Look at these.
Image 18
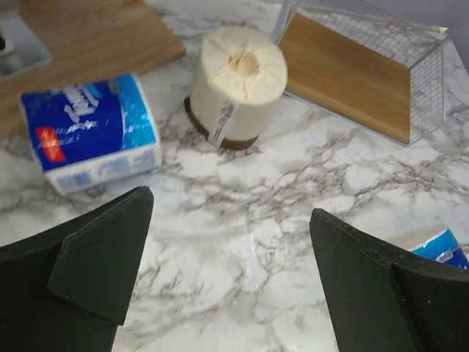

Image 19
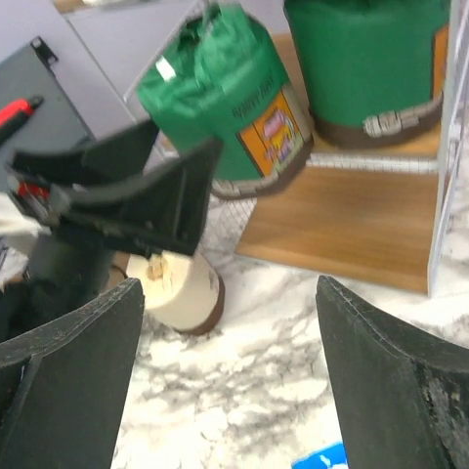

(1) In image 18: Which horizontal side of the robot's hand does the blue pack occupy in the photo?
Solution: left
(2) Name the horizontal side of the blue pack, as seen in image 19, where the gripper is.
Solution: left
